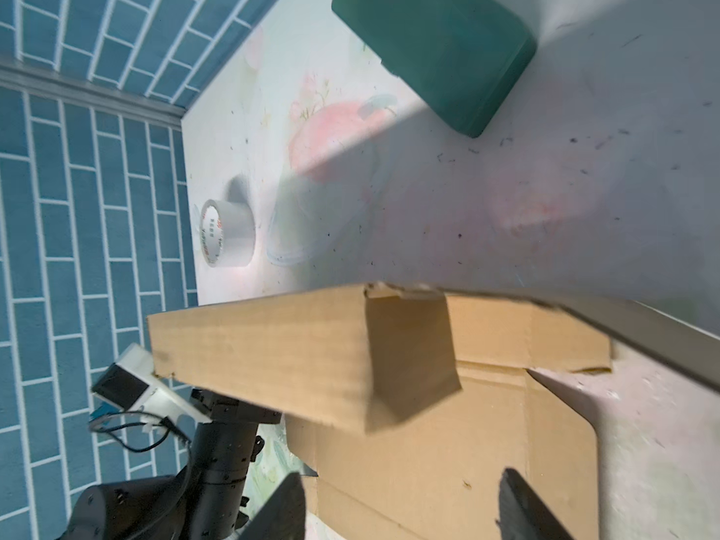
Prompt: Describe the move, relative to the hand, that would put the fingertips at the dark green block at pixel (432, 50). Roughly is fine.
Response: 3 centimetres right, then 13 centimetres up, then 23 centimetres forward

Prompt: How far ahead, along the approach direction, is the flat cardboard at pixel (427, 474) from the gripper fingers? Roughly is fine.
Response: ~14 centimetres

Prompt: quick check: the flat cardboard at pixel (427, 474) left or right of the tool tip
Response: right

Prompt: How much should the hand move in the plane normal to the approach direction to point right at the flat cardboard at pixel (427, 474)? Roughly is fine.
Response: 3 centimetres right, then 18 centimetres down

